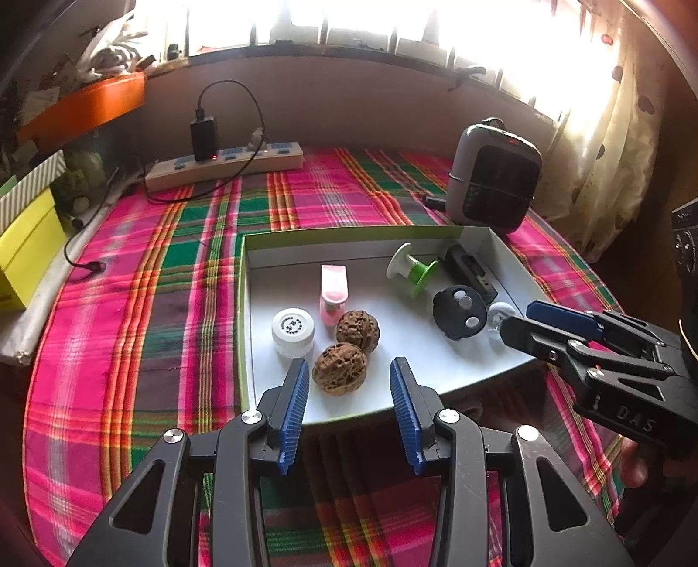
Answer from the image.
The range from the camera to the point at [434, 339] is 19 cm.
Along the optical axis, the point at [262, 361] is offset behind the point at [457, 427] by 9 cm.
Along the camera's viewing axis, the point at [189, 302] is 19 cm out.
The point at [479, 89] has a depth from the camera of 43 cm.
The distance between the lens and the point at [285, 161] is 36 cm.
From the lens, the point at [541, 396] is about 16 cm away.
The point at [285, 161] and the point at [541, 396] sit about 43 cm from each other.
